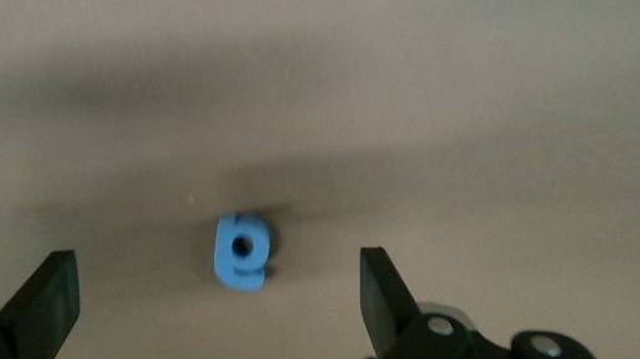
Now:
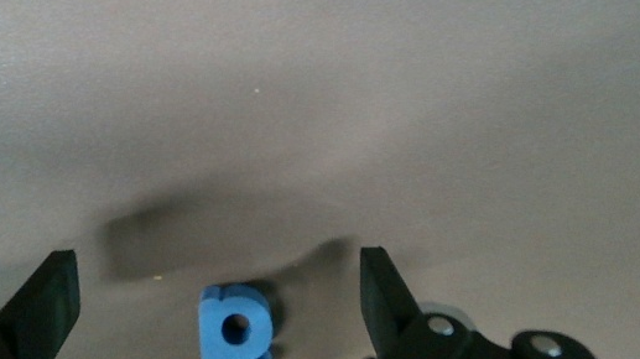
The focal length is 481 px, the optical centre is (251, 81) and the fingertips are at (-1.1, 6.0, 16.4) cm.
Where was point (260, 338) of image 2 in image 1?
[259, 257]
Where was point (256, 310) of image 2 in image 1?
[260, 236]
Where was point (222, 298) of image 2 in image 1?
[235, 224]
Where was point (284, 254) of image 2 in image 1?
[286, 196]
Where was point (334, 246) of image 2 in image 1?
[329, 196]
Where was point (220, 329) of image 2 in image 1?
[231, 246]
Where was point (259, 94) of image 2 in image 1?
[276, 61]
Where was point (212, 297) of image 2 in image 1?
[228, 221]
